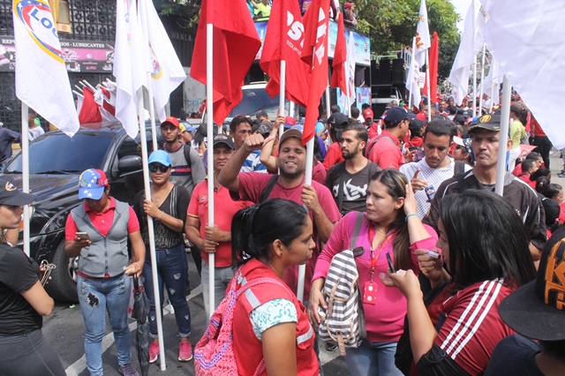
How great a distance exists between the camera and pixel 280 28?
3.76 meters

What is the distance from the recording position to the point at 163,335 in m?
4.75

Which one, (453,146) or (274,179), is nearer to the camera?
(274,179)

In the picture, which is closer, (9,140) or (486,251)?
(486,251)

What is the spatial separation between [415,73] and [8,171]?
27.1 ft

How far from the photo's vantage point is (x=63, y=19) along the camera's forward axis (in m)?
13.9

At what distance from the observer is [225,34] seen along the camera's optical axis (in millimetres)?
3732

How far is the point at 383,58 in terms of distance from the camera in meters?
30.3

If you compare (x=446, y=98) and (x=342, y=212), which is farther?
(x=446, y=98)

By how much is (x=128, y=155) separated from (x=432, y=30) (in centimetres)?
3071

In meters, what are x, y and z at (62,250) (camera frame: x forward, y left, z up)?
(5.09, 2.40, -0.68)

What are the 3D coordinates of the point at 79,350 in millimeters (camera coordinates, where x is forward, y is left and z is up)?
(4465, 1938, -1558)

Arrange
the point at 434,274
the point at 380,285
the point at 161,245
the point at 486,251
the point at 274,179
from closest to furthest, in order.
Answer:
the point at 486,251 → the point at 434,274 → the point at 380,285 → the point at 274,179 → the point at 161,245

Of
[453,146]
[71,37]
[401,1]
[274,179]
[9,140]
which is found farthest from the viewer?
[401,1]

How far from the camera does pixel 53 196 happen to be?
16.9ft

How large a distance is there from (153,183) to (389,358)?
2.80 m

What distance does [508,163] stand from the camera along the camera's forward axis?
543 centimetres

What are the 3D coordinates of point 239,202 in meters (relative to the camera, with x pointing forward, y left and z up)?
(3.76, 0.34, -0.12)

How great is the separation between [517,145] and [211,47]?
6.63 m

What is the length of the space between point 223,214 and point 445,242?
220cm

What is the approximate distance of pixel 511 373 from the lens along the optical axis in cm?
129

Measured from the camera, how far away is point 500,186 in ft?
8.47

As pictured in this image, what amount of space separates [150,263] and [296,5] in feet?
8.35
